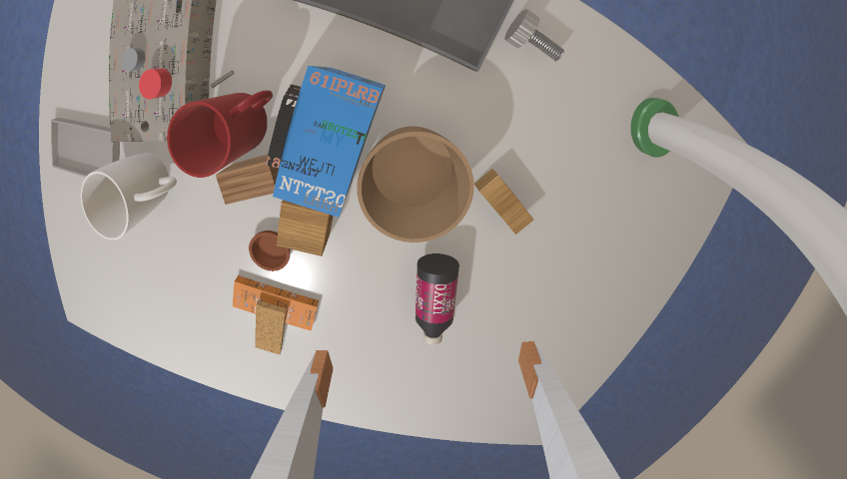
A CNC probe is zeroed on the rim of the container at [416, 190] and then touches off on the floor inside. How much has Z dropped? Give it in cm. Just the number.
8.3
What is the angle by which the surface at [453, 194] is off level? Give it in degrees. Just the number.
85
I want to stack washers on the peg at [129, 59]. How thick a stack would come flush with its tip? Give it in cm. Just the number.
1.6
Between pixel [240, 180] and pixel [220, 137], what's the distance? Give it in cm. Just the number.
8.2
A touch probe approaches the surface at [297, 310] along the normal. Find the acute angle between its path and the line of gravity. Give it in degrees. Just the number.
0
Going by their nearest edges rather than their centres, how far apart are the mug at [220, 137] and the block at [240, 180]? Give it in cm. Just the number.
1.0
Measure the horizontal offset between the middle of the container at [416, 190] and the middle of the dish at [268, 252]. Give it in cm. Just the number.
23.1
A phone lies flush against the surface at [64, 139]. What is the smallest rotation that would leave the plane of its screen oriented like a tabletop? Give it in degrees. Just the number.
0
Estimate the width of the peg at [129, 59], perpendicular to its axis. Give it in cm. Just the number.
2.8
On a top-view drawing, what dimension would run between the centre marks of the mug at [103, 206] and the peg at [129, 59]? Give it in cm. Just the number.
18.2
